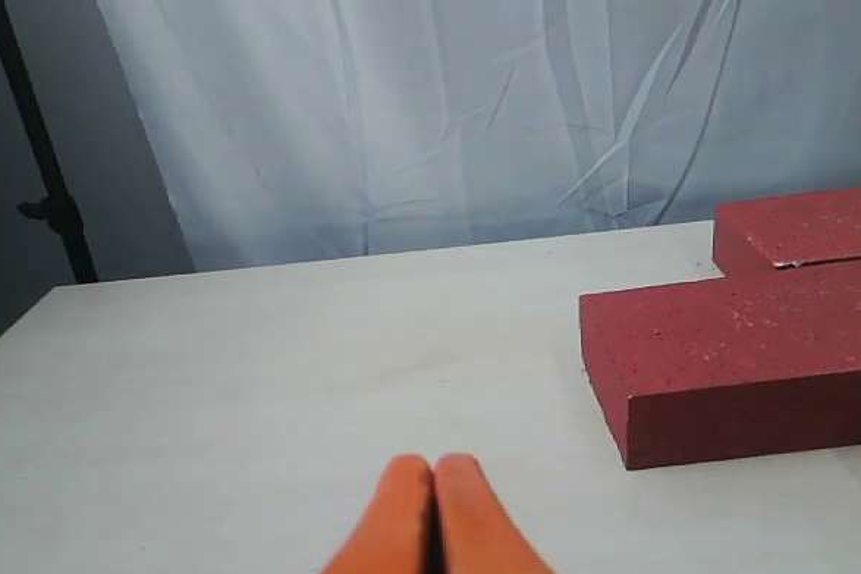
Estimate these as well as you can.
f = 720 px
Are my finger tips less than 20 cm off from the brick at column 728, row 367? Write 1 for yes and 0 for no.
0
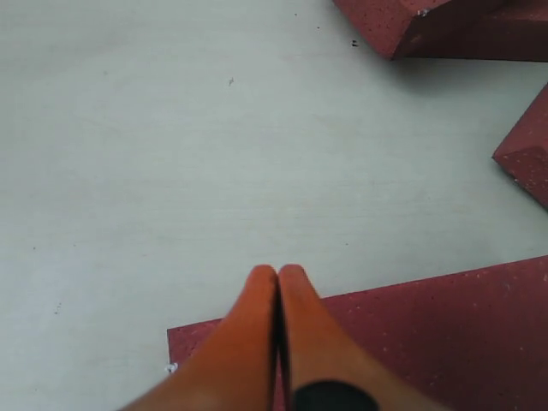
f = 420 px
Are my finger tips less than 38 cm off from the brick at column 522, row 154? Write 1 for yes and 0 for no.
1
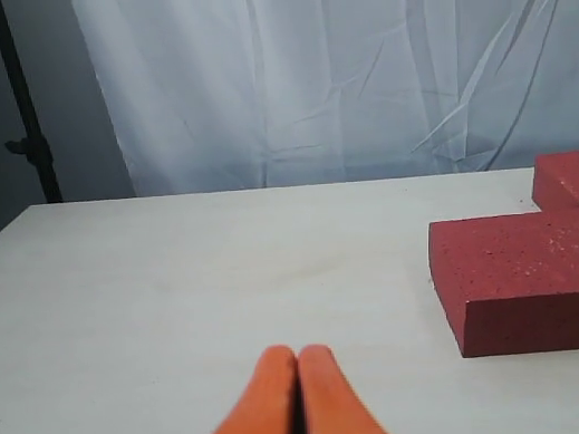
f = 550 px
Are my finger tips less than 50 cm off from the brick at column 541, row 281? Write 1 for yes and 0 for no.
1
